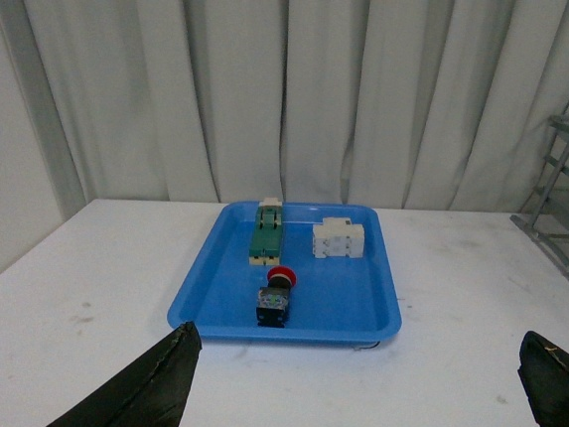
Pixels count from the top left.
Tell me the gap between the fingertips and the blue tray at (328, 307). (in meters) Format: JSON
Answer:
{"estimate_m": 0.407}
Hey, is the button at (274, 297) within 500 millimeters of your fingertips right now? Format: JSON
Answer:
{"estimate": true}
